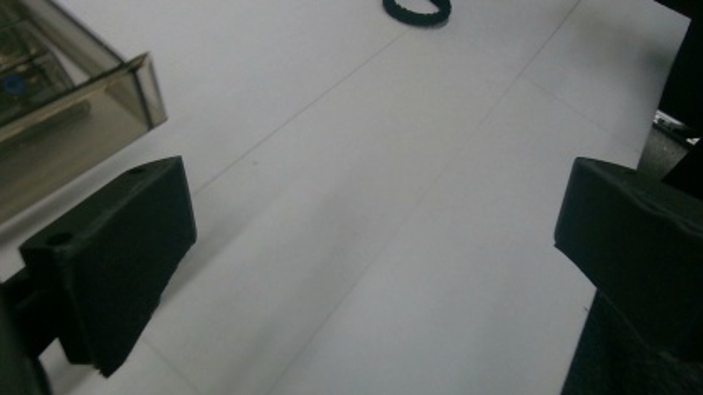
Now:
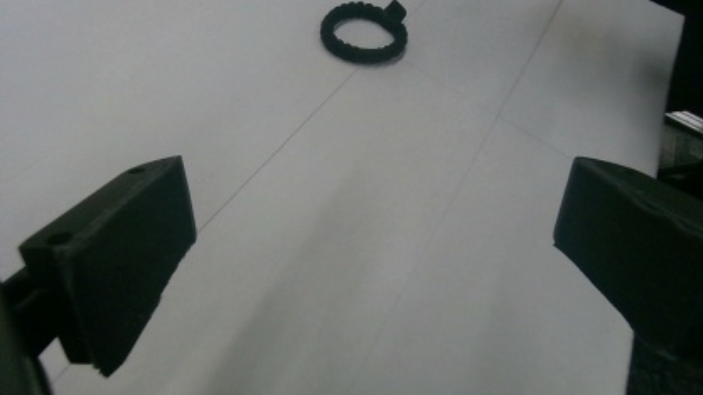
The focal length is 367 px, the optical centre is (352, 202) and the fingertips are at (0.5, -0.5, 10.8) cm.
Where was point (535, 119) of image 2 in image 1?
[551, 80]
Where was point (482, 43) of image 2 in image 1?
[512, 21]
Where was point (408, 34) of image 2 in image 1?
[452, 7]
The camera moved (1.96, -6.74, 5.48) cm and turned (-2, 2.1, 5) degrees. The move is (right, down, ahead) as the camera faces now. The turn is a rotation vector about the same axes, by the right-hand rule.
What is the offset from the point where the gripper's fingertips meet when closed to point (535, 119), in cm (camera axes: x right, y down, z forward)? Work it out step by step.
Match in image 1: (551, 80)
Lens distortion: small
With the camera's turn undone = (551, 80) rotated by (2, -2.1, -5) degrees = (525, 52)
Parallax in y = 52 - 119 = -67 px
Pixels from centre = 52 - 202 = -150 px
Depth = (focal length · move down - pixels from centre · move ahead) / parallax = (367 · (-6.74) - (-150) · 5.48) / (-67) = (-2473.58 - (-822)) / (-67) = -1651.58 / (-67) = 24.7 cm
Right of the camera = (x - centre x) · depth / focal length = (535 - 352) · 24.7 / 367 = 12.3 cm
Down from the camera = (y - centre y) · depth / focal length = (119 - 202) · 24.7 / 367 = -5.6 cm
From the fingertips = (right, down, depth) - fingertips = (12.3, -5.6, 24.7) - (0.5, -0.5, 10.8) = (11.8, -5.1, 13.9) cm
Would the fingertips close on that exact spot? no
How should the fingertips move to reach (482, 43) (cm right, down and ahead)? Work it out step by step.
Match in image 1: (512, 21)
Lens distortion: small
With the camera's turn undone = (512, 21) rotated by (2, -2.1, -5) degrees = (482, -5)
Parallax in y = -5 - 43 = -48 px
Pixels from centre = -5 - 202 = -207 px
Depth = (focal length · move down - pixels from centre · move ahead) / parallax = (367 · (-6.74) - (-207) · 5.48) / (-48) = (-2473.58 - (-1134.36)) / (-48) = -1339.22 / (-48) = 27.9 cm
Right of the camera ≈ 10.0 cm
Down from the camera ≈ -12.2 cm
From the fingertips = (right, down, depth) - fingertips = (10.0, -12.2, 27.9) - (0.5, -0.5, 10.8) = (9.5, -11.7, 17.1) cm
Would the fingertips close on that exact spot? no
